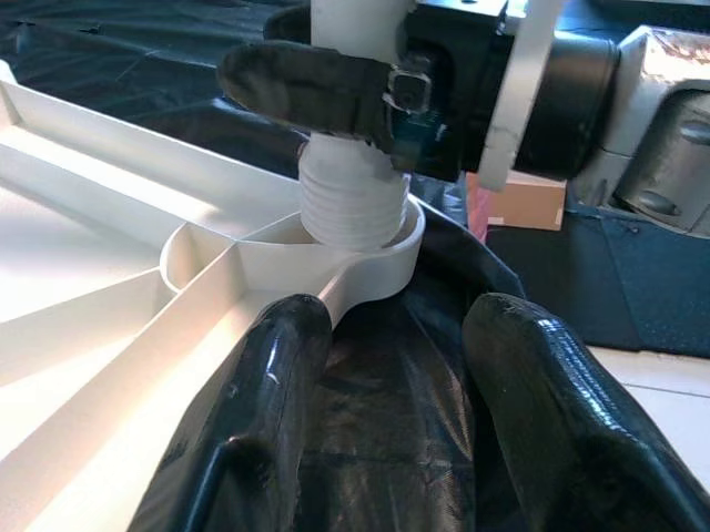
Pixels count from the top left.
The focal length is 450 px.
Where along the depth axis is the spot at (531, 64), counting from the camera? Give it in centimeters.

11.7 centimeters

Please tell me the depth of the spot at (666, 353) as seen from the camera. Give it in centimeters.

85.5 centimeters

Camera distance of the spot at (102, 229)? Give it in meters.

0.233 meters

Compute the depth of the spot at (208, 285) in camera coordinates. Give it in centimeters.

17.7 centimeters

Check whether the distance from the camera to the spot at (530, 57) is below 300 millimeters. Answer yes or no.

Yes

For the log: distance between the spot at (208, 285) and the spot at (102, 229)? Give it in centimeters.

9.5 centimeters

